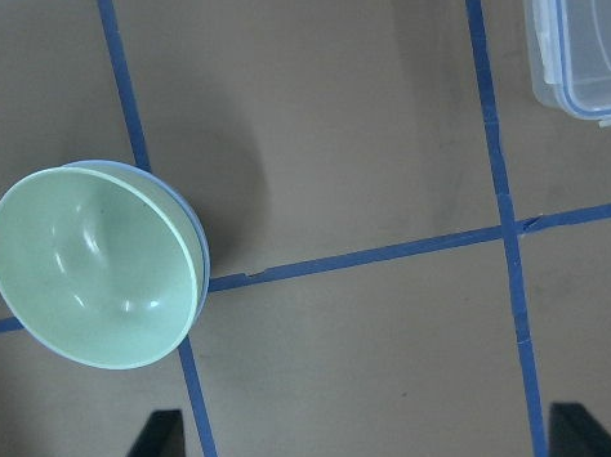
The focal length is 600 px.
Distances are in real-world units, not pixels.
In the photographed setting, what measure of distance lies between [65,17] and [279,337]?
26.8 cm

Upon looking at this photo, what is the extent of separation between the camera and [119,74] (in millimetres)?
409

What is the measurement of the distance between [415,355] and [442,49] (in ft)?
0.716

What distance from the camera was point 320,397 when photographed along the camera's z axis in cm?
45.0

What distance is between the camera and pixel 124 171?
0.368m

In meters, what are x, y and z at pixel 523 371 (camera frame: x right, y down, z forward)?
(0.160, 0.105, 0.439)

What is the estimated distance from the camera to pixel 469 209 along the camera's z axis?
416mm

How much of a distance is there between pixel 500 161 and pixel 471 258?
7.1 cm

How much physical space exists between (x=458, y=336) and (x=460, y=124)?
0.153m

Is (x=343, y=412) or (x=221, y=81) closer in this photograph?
(x=221, y=81)

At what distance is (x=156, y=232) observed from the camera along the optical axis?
42.4 centimetres

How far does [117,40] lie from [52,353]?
0.772ft

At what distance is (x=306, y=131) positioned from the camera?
41.1 centimetres

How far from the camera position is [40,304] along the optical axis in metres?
0.396

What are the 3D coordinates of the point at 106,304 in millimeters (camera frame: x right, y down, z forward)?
(-142, 54, 431)

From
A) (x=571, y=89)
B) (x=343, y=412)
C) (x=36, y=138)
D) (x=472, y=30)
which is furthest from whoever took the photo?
(x=343, y=412)

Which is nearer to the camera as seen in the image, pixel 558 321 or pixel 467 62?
pixel 467 62

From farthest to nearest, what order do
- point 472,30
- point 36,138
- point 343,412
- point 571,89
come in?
1. point 343,412
2. point 36,138
3. point 472,30
4. point 571,89

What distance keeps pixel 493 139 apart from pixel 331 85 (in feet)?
0.381

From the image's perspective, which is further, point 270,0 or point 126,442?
point 126,442

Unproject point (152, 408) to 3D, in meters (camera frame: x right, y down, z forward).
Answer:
(-0.115, 0.136, 0.459)

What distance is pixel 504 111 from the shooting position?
401 millimetres

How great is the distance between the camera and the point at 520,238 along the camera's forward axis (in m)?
0.419
